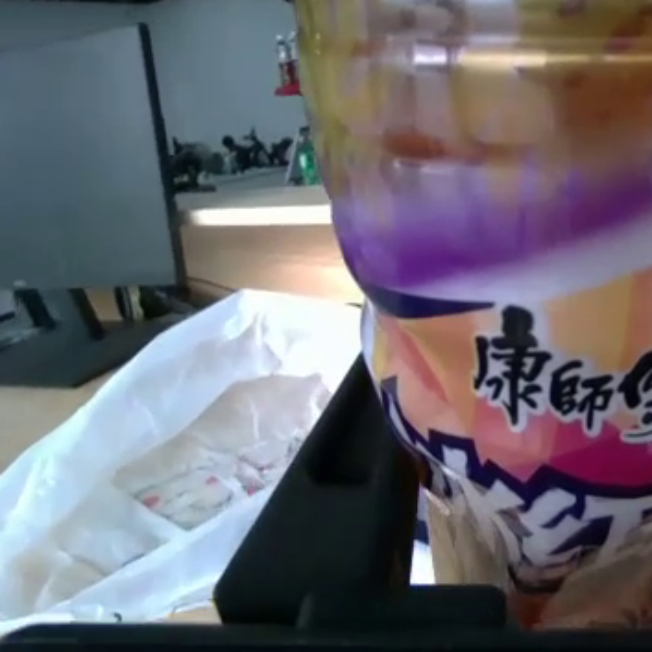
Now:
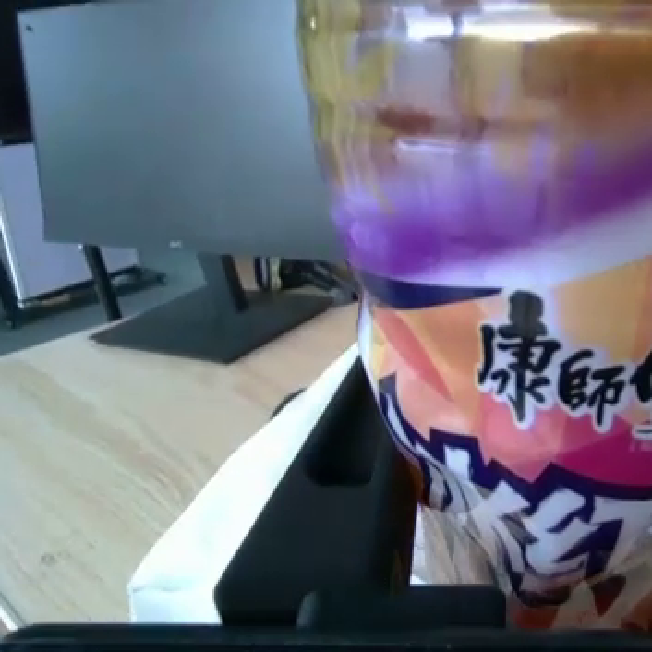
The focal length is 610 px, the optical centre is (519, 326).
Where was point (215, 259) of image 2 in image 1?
[63, 293]
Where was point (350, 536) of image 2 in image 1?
on the gripper
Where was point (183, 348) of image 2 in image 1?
[35, 379]
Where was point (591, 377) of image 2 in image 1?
moved
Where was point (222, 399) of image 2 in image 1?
[60, 417]
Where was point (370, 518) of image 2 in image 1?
on the gripper
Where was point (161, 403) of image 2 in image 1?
[2, 427]
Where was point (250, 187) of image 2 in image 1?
[82, 227]
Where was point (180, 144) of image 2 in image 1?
[14, 194]
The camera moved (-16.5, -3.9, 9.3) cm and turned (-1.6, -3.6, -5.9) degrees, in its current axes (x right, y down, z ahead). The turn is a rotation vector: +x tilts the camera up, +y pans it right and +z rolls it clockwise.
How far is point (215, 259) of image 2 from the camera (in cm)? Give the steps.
Same point in image 1: (63, 293)
Lens distortion: small
Corrected for the turn = (63, 293) rotated by (1.6, 3.6, 5.9) degrees = (125, 235)
Parallax in x = 125 − 215 = -90 px
Pixels from centre = 125 − 519 = -394 px
Depth = (focal length × move right − pixels from centre × move ahead) ÷ parallax = (610 × (-16.5) − (-394) × 9.3) ÷ (-90) = (-10065 − (-3664.2)) ÷ (-90) = -6400.8 ÷ (-90) = 71.1 cm
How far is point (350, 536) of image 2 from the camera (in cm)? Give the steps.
Same point in image 1: it moves with the camera, so can't triangulate
Estimated depth ≈ 7.2 cm
